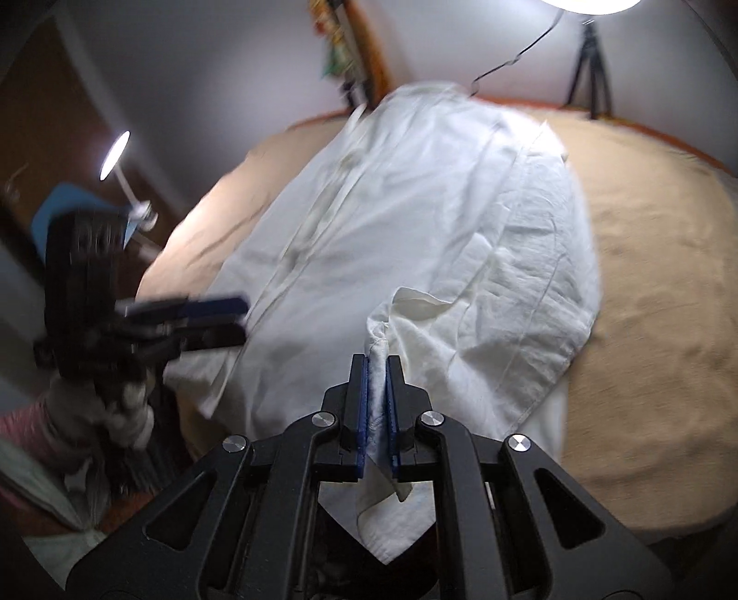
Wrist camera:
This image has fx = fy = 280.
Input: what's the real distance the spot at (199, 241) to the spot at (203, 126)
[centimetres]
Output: 78.8
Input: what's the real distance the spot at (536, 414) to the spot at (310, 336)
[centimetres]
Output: 16.6
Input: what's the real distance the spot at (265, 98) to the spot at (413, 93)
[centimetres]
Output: 48.3
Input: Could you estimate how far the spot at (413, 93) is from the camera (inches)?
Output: 16.1
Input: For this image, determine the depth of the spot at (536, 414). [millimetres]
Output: 128
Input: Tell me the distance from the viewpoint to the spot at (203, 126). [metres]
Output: 0.818
